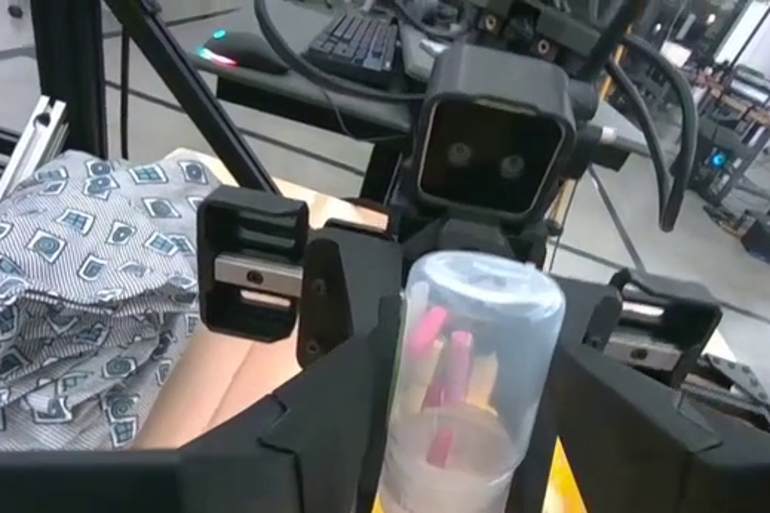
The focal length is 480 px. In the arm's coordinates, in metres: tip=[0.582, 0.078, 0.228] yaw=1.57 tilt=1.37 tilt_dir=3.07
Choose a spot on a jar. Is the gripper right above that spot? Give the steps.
Jar: at (462, 393)
Going straight down, the gripper lands at: (468, 353)
Offset right in the picture ≈ -0.004 m
Offset up in the picture ≈ -0.016 m
Picture right, in the arm's axes = (cos(yaw), sin(yaw)) = (cos(1.57), sin(1.57)) = (0.001, 1.000)
Picture up, in the arm's axes = (-sin(yaw), cos(yaw)) = (-1.000, 0.001)
Move = offset right · picture right + offset up · picture up = -0.004 · (0.001, 1.000) + (-0.016) · (-1.000, 0.001) = (0.016, -0.004) m
New position = tip + move = (0.582, 0.078) + (0.016, -0.004) = (0.598, 0.074) m
Distance to move = √(0.016² + (-0.004)²) = 0.016 m
Lined up (within 0.02 m)? 0.016 < 0.02, so yes
